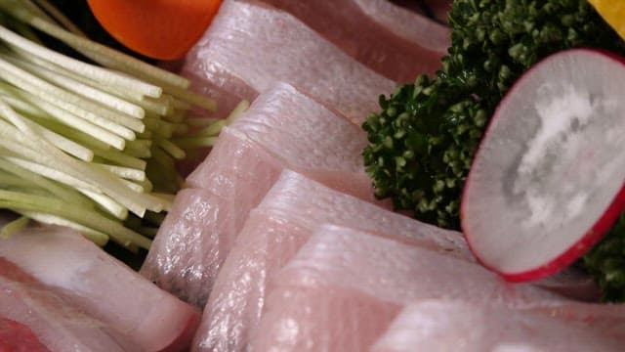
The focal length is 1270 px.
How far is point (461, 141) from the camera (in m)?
0.18
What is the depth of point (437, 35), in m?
0.24
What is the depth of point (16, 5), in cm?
21.7
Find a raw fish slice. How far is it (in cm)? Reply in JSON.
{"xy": [250, 181], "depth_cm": 19.4}
